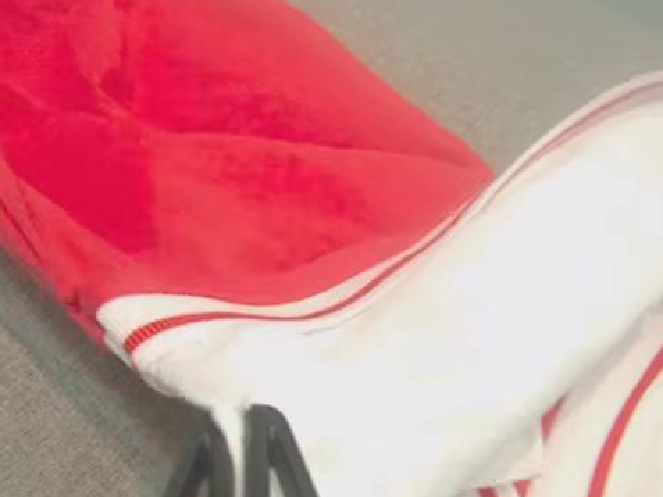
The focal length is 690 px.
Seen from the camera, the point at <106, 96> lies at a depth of 233 millimeters.
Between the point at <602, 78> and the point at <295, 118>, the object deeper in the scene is the point at <602, 78>.
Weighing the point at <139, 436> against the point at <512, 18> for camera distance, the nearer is the point at <139, 436>.
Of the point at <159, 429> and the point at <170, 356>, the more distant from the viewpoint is the point at <159, 429>.
